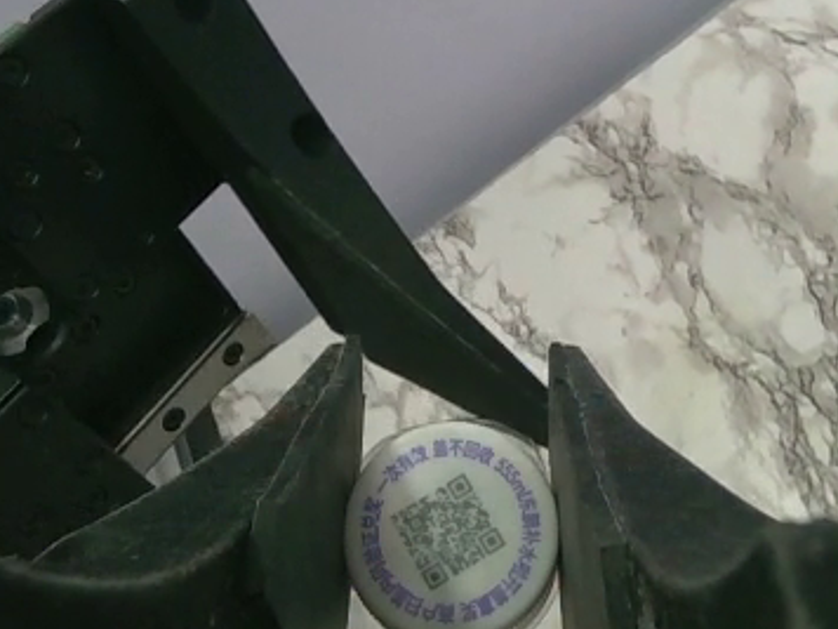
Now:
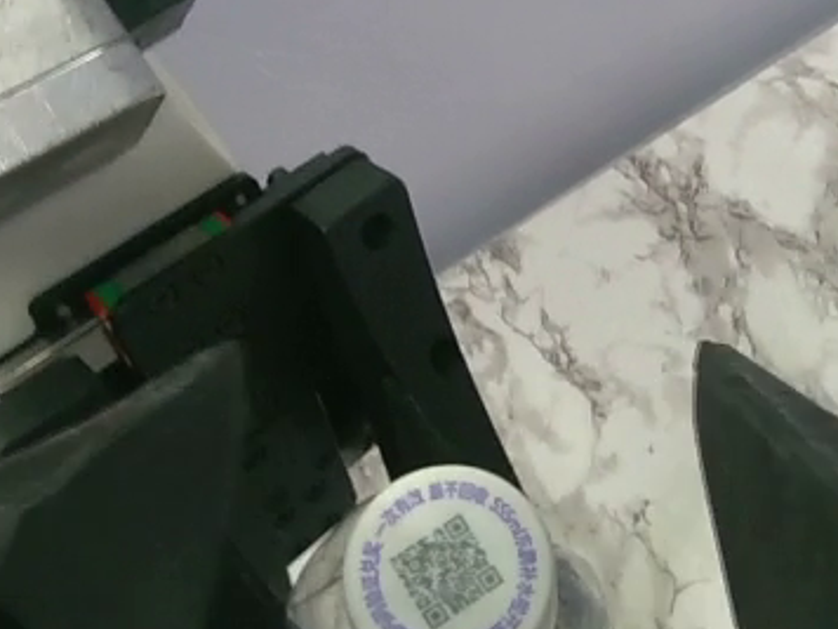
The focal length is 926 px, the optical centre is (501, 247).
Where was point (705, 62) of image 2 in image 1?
[646, 20]
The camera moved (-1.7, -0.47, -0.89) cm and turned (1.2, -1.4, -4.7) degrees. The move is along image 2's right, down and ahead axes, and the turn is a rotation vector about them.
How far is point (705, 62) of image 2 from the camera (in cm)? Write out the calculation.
Match in image 1: (646, 20)
Lens distortion: small
With the camera's turn undone = (646, 20) rotated by (-1.2, 1.4, 4.7) degrees = (686, 53)
Shift in x = 686 - 705 = -19 px
Pixels from centre = 686 - 501 = 185 px
Depth = (focal length * move right - pixels from centre * move ahead) / shift = (926 * (-1.7) - 185 * (-0.89)) / (-19) = (-1574.2 - (-164.65)) / (-19) = -1409.55 / (-19) = 74.2 cm
